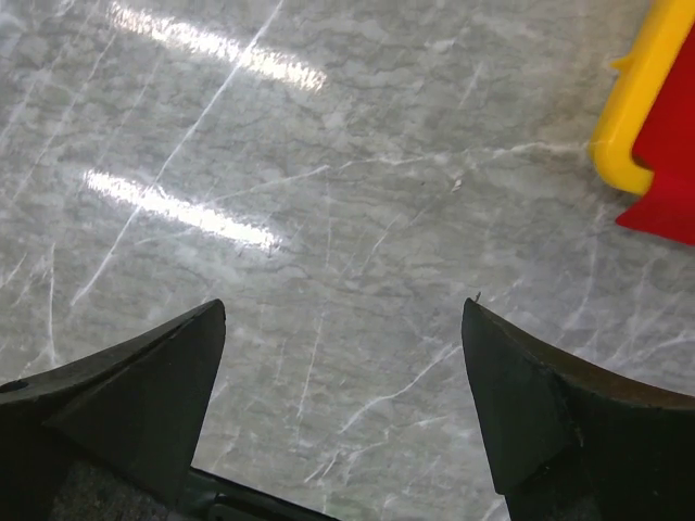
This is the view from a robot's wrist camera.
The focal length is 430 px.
<question>If you stood in front of the camera looking at it, would the red cloth at pixel 665,145 be on your right?</question>
<answer>no</answer>
<question>I want a half-size crop that includes the part of the yellow plastic tray at pixel 645,67. Which half do I discard, left or right?</question>
<answer>left</answer>
